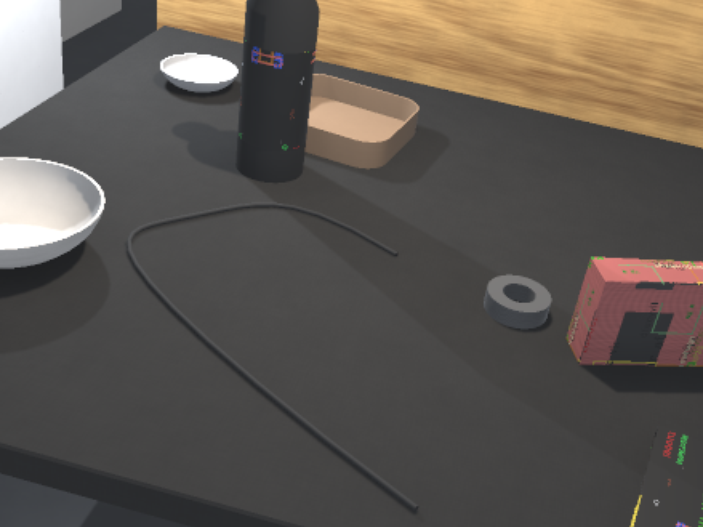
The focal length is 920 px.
the bottle at (279, 53) camera range = 944 mm
farther target (the spot at (332, 114), the spot at (598, 314)) = The spot at (332, 114)
direct distance the bottle at (279, 53)–the spot at (64, 128) = 289 mm
depth reading for the spot at (542, 154) = 1184 mm
additional distance the spot at (317, 96) beyond the spot at (289, 52) = 295 mm
distance from camera to the spot at (64, 128) = 1071 mm
